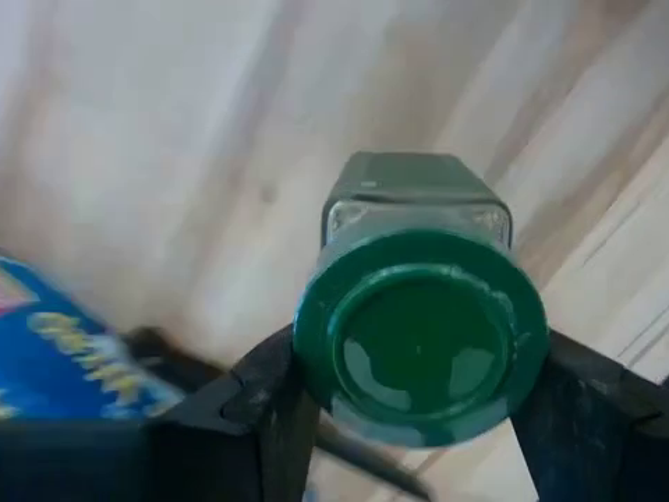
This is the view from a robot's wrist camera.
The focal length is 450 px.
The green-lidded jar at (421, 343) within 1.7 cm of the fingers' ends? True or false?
false
